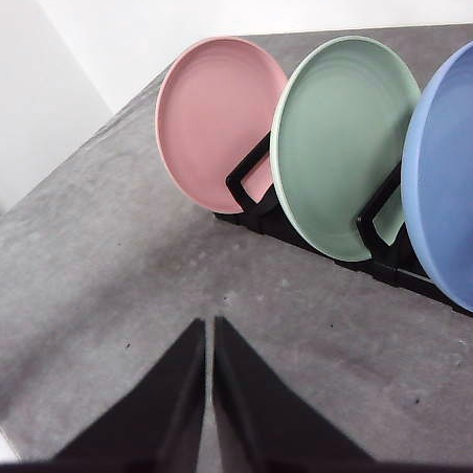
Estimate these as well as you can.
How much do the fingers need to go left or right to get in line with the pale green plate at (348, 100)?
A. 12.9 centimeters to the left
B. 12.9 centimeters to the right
B. 12.9 centimeters to the right
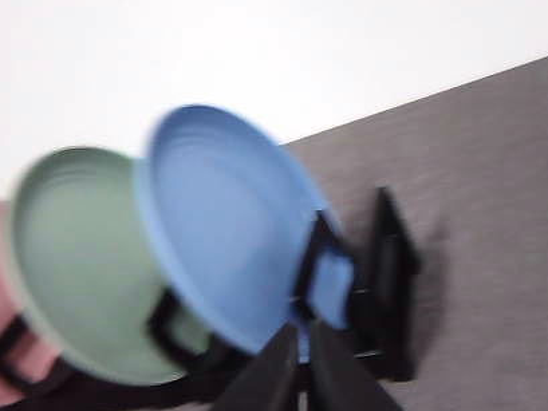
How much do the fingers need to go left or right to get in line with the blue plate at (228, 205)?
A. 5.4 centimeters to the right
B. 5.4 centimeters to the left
B. 5.4 centimeters to the left
